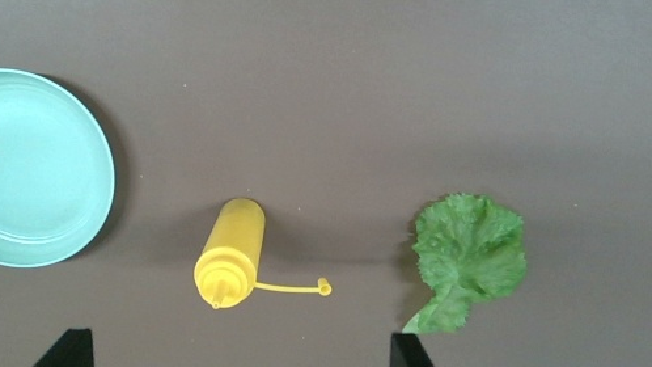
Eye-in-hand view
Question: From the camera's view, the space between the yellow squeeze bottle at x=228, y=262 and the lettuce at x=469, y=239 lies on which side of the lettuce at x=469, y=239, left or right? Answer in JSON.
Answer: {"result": "left"}

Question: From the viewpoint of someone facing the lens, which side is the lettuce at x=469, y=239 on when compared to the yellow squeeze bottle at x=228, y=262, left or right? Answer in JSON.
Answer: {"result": "left"}

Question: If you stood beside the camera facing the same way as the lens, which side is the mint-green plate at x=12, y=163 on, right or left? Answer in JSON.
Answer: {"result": "left"}

